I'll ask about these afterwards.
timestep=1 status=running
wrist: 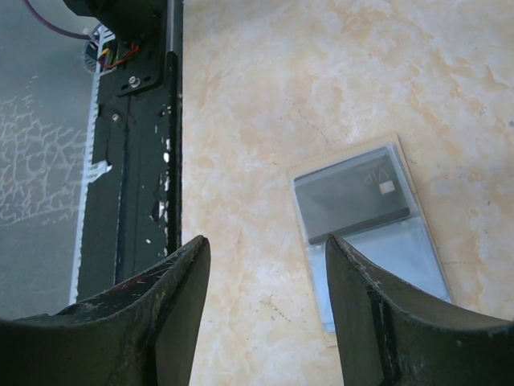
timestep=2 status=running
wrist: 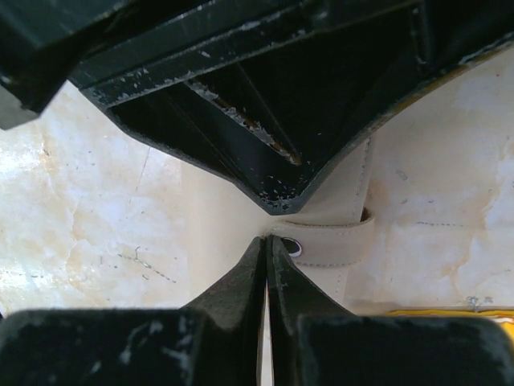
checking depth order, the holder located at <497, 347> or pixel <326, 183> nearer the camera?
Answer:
holder located at <497, 347>
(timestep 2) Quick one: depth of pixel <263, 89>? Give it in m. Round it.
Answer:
0.08
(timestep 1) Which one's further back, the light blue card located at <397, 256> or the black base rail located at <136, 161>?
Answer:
black base rail
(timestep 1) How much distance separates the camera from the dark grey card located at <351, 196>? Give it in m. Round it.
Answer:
0.29
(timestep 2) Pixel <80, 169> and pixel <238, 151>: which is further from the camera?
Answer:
pixel <80, 169>
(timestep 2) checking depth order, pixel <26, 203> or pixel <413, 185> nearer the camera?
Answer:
pixel <413, 185>
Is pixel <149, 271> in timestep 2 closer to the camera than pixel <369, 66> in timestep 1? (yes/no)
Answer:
yes
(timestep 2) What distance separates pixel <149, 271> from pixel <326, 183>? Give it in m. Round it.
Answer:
0.11
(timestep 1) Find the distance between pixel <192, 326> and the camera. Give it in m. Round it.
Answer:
0.12
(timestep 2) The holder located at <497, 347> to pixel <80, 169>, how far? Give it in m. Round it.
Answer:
0.17
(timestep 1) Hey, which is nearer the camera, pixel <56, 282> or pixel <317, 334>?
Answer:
pixel <317, 334>
